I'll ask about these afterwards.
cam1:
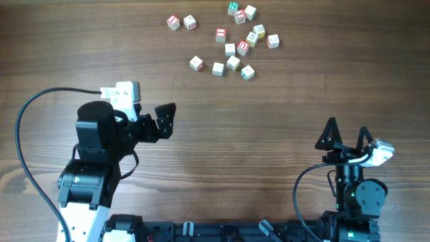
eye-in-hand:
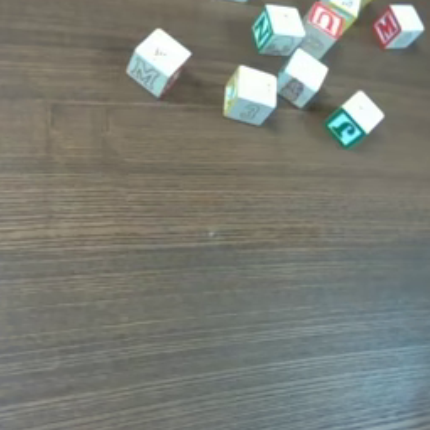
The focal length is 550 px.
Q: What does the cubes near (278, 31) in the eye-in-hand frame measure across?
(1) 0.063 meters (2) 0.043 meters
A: (2)
